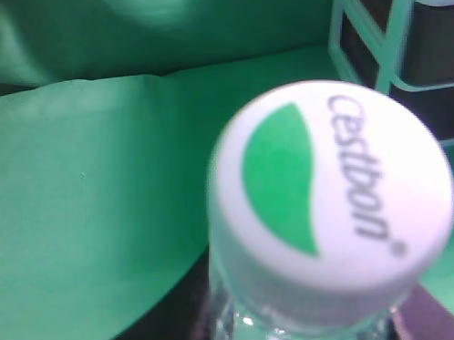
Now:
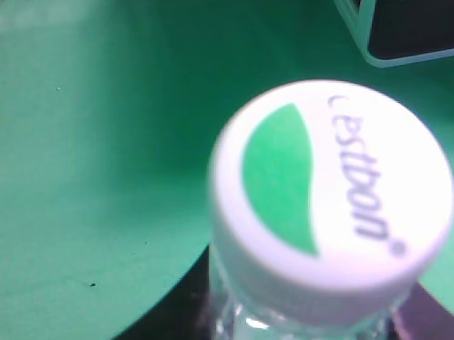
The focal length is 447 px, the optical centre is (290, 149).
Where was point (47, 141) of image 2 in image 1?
[69, 225]
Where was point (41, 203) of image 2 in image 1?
[59, 289]
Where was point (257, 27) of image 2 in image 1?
hidden
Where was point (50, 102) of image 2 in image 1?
[75, 186]
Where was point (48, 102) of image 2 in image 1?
[73, 186]
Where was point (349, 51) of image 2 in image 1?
hidden
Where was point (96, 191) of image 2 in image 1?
[114, 277]
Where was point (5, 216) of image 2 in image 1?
[21, 302]
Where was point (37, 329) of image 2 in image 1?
out of view
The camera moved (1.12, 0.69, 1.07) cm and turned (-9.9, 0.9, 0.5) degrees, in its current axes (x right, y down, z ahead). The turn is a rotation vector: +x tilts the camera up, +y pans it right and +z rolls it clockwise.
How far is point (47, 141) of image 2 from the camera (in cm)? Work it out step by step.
Same point in image 1: (69, 225)
Lens distortion: small
Corrected for the turn = (69, 225) rotated by (9.9, -0.9, -0.5) degrees = (64, 149)
Disparity in x = 64 - 47 = 17 px
Pixels from centre = 64 - 290 = -226 px
Depth = (focal length × move right - pixels from centre × move ahead) / disparity = (447 × 1.12 - (-226) × 1.07) / 17 = (500.64 - (-241.82)) / 17 = 742.46 / 17 = 43.7 cm
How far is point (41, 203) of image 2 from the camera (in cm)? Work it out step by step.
Same point in image 1: (59, 289)
Lens distortion: small
Corrected for the turn = (59, 289) rotated by (9.9, -0.9, -0.5) degrees = (60, 210)
Disparity in x = 60 - 41 = 19 px
Pixels from centre = 60 - 290 = -230 px
Depth = (focal length × move right - pixels from centre × move ahead) / disparity = (447 × 1.12 - (-230) × 1.07) / 19 = (500.64 - (-246.1)) / 19 = 746.74 / 19 = 39.3 cm
